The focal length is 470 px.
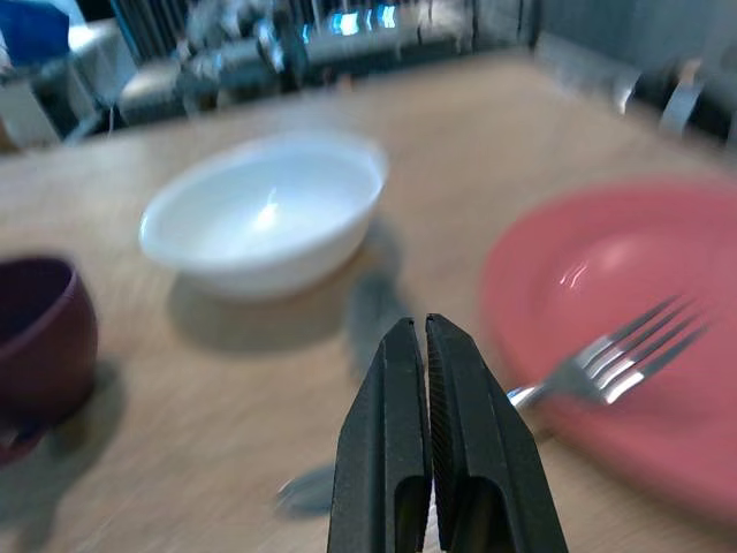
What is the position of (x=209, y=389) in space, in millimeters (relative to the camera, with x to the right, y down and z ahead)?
(-79, 59, 227)

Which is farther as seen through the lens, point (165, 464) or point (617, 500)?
point (165, 464)

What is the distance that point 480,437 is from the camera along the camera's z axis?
0.230 ft

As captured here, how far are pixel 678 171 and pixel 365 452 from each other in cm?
35.2

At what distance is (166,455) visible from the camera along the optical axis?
201 mm

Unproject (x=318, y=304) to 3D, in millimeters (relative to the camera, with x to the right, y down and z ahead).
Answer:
(-29, 19, 261)

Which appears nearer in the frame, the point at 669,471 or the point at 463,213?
the point at 669,471

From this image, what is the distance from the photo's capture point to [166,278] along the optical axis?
30.9 centimetres

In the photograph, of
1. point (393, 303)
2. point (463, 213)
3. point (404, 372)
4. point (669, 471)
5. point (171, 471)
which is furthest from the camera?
point (463, 213)

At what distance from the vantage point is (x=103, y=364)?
0.822ft

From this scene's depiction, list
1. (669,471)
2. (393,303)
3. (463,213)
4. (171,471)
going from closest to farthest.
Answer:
(669,471) < (171,471) < (393,303) < (463,213)

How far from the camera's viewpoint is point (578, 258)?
9.86 inches

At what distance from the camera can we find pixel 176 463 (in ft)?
0.647

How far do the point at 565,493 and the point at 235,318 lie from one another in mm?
186

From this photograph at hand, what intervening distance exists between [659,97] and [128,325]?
4.478 ft

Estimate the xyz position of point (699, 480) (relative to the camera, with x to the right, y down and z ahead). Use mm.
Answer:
(105, 67, 147)

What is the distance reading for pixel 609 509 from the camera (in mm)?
157

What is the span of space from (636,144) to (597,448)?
291 millimetres

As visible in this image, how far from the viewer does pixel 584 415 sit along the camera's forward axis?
0.169 meters

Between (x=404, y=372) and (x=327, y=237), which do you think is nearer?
(x=404, y=372)

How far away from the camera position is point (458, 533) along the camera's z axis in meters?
0.069

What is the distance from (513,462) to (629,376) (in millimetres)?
140

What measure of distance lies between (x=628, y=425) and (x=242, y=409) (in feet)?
0.522
